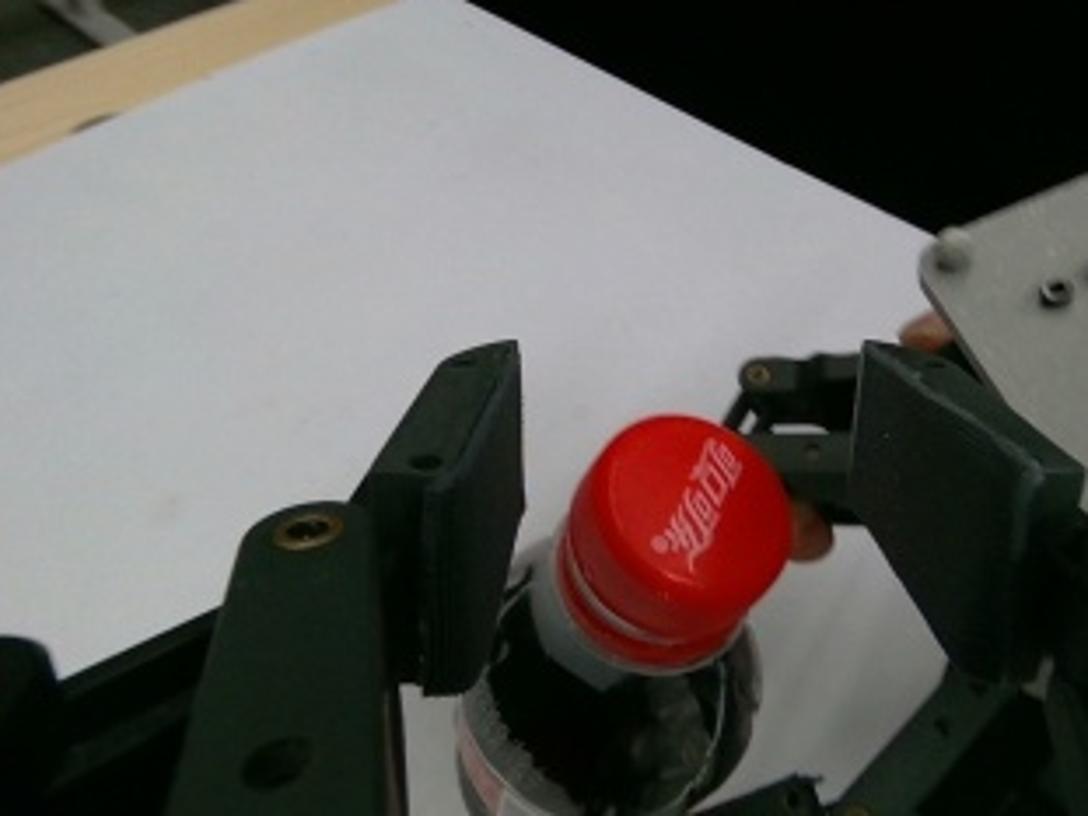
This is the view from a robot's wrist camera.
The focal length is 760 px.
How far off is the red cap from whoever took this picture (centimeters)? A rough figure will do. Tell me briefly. Roughly 12 centimetres from the viewpoint.
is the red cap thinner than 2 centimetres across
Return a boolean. False
